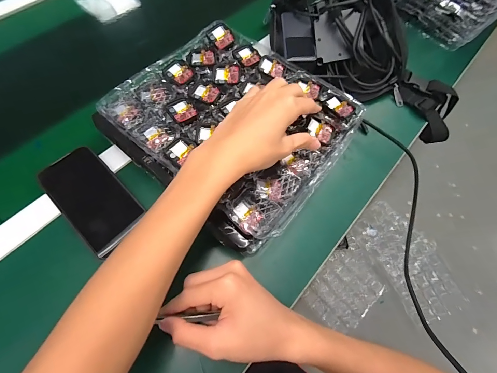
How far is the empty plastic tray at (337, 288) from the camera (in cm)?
100.8
